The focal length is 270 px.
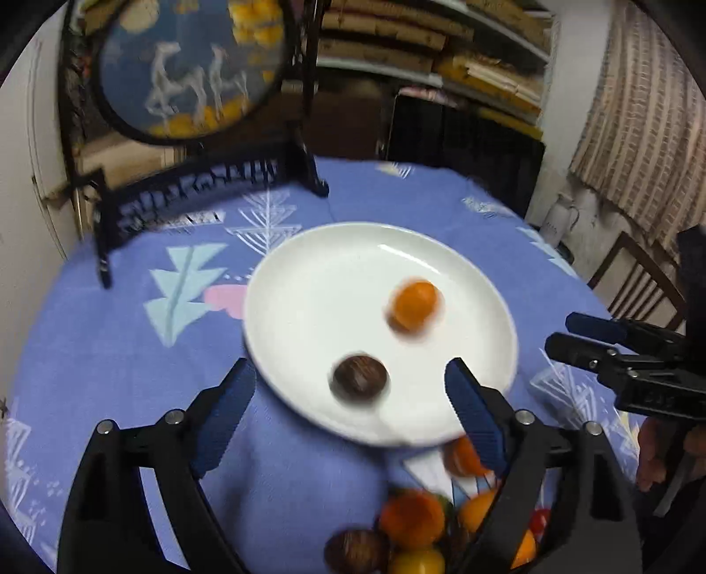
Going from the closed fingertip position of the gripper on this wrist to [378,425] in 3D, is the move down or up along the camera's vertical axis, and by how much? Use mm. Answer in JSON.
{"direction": "down", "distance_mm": 61}

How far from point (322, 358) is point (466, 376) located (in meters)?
0.146

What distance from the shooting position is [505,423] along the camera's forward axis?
0.224ft

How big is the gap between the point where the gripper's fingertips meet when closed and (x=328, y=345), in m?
0.105

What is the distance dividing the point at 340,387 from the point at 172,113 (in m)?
0.389

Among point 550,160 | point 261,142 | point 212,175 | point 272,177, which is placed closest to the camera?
point 212,175

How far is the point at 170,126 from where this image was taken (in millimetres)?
256

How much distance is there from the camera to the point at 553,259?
16.02 inches

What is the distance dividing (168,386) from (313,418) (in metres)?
0.132

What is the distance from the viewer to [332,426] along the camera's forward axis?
0.501 ft

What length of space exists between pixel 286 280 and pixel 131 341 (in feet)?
0.576

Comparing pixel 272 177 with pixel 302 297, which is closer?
pixel 302 297

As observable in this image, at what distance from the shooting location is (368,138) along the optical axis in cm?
108.4

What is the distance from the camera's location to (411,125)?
3.269ft

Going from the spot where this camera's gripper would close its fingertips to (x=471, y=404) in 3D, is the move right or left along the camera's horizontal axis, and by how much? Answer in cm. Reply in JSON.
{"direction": "right", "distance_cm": 4.5}

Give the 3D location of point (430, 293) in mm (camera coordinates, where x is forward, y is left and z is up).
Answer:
(232, -71, -2)

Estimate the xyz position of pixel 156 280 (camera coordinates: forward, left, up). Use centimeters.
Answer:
(25.8, 22.5, 1.2)

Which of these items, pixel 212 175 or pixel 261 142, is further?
pixel 261 142

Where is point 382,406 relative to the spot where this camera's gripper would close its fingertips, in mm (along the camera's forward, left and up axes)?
(63, -25, -54)

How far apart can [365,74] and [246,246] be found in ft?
3.707

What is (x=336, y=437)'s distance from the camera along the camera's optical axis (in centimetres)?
17.9

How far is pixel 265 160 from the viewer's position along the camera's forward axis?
41.4 centimetres

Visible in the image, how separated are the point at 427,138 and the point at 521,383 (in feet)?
3.742

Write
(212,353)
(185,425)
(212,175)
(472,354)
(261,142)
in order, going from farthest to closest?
(261,142), (212,175), (472,354), (212,353), (185,425)

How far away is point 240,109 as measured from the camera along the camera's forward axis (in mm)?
315

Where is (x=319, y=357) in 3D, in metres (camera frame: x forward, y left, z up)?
(0.223, 0.026, -0.056)
